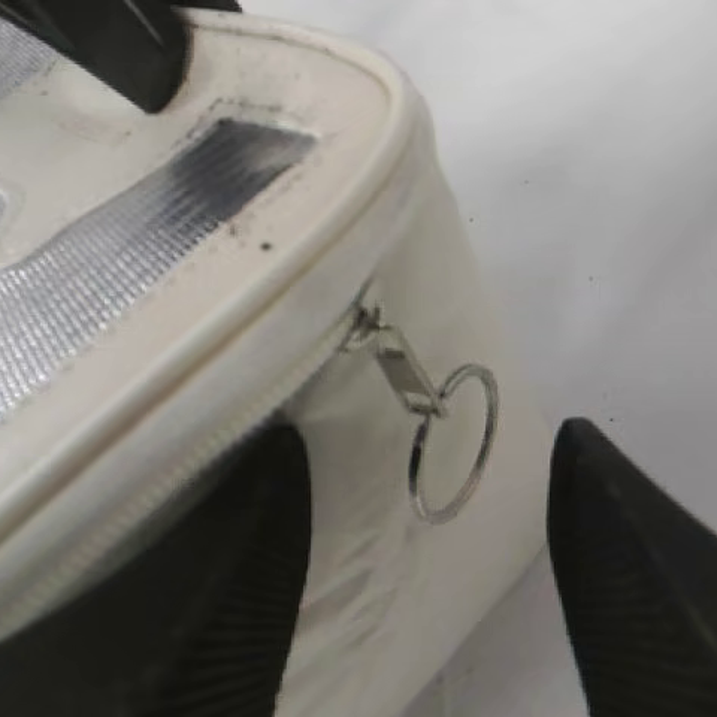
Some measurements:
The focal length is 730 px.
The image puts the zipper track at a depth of 10.0 centimeters.
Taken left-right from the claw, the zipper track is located 3.1 centimeters to the left.
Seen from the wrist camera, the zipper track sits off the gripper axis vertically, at 1.7 centimeters up.
